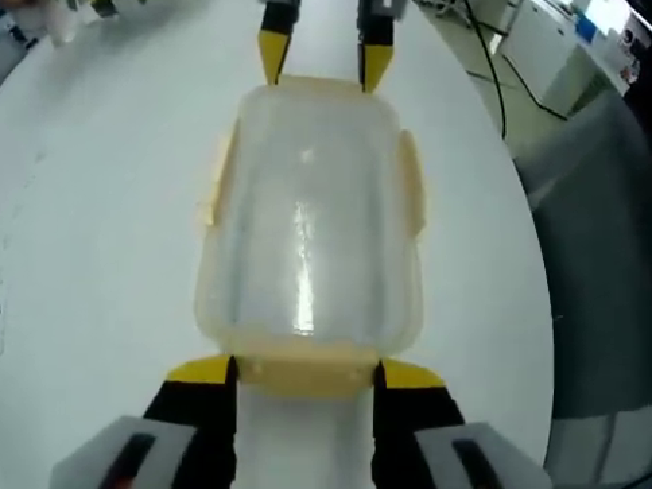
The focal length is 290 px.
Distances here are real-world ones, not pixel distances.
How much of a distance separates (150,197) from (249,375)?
18.8cm

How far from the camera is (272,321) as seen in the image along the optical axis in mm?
167

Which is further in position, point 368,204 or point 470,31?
point 470,31

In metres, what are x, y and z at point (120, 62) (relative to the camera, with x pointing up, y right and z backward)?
(0.284, -0.321, -0.291)

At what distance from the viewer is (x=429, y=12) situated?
221.5 cm

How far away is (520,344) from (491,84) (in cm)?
240.7

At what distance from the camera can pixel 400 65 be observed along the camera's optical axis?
32.2cm

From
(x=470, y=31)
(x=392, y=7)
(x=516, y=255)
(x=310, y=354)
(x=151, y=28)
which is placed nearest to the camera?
(x=310, y=354)

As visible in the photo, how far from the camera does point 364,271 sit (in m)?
0.185

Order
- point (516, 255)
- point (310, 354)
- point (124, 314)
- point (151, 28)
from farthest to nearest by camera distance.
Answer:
point (151, 28) → point (516, 255) → point (124, 314) → point (310, 354)

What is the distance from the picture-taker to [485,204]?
24.9 centimetres

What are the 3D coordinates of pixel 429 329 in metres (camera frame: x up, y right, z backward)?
(-0.065, 0.078, -0.200)

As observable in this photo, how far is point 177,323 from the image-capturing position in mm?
181

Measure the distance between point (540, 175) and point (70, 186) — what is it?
0.532 m

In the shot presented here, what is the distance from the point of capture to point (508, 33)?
2.012m

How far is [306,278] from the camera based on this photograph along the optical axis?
17.9 centimetres

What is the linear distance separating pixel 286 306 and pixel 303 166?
104 millimetres

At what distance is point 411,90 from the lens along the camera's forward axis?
30.0 cm

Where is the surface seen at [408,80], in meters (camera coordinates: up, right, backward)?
(0.207, 0.109, -0.309)

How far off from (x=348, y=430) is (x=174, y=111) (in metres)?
0.339

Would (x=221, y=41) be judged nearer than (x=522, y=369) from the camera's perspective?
No

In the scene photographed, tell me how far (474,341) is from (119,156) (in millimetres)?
374

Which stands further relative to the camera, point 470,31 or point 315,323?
point 470,31
